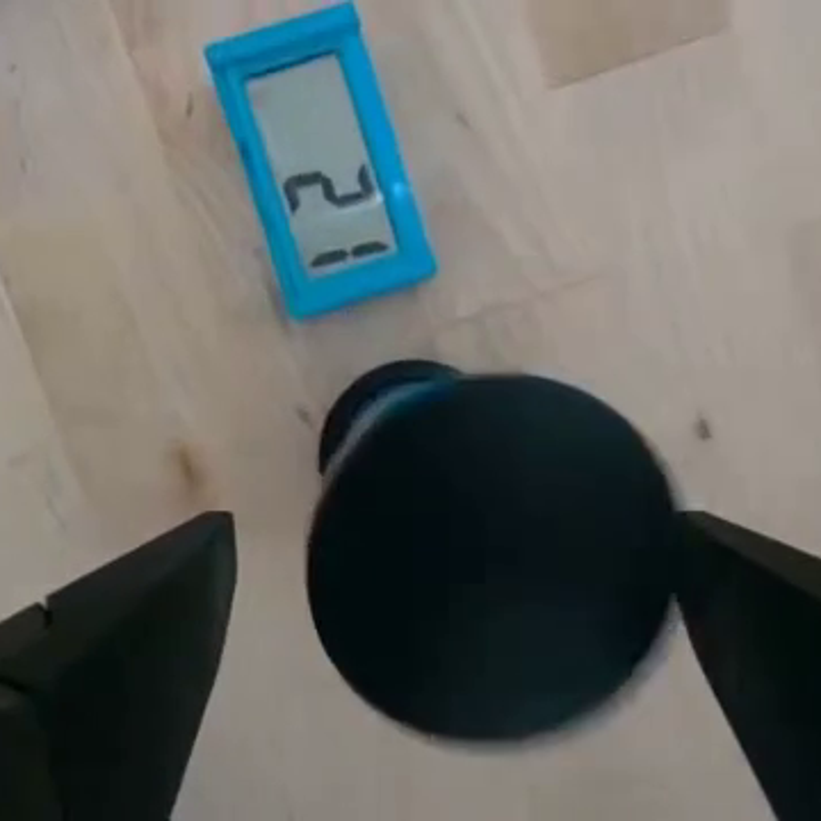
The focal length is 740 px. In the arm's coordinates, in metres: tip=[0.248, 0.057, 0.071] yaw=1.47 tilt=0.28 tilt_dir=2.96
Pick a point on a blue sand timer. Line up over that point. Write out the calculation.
Blue sand timer: pixel (489, 550)
Going straight down, the gripper lands at: (451, 541)
Offset right in the picture: about 0.003 m
Offset up in the picture: about 0.003 m
Picture right, in the arm's axes = (cos(yaw), sin(yaw)) = (cos(1.47), sin(1.47)) = (0.101, 0.995)
Picture up, in the arm's axes = (-sin(yaw), cos(yaw)) = (-0.995, 0.101)
Move = offset right * picture right + offset up * picture up = 0.003 * (0.101, 0.995) + 0.003 * (-0.995, 0.101) = (-0.003, 0.003) m
Goal = tip + move = (0.248, 0.057) + (-0.003, 0.003) = (0.245, 0.060) m
Length of the move = sqrt((-0.003)^2 + 0.003^2) = 0.004 m
Lined up to begin with (within 0.02 m)? 0.004 < 0.02, so yes
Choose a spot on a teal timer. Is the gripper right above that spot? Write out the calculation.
Teal timer: pixel (322, 156)
Going straight down, the gripper lands at: (451, 541)
Offset right in the picture: about -0.021 m
Offset up in the picture: about 0.072 m
Picture right, in the arm's axes = (cos(yaw), sin(yaw)) = (cos(1.47), sin(1.47)) = (0.101, 0.995)
Picture up, in the arm's axes = (-sin(yaw), cos(yaw)) = (-0.995, 0.101)
Move = offset right * picture right + offset up * picture up = -0.021 * (0.101, 0.995) + 0.072 * (-0.995, 0.101) = (-0.074, -0.014) m
Goal = tip + move = (0.248, 0.057) + (-0.074, -0.014) = (0.174, 0.043) m
Length of the move = sqrt((-0.074)^2 + (-0.014)^2) = 0.075 m
Lined up (within 0.02 m)? 0.075 >= 0.02, so no
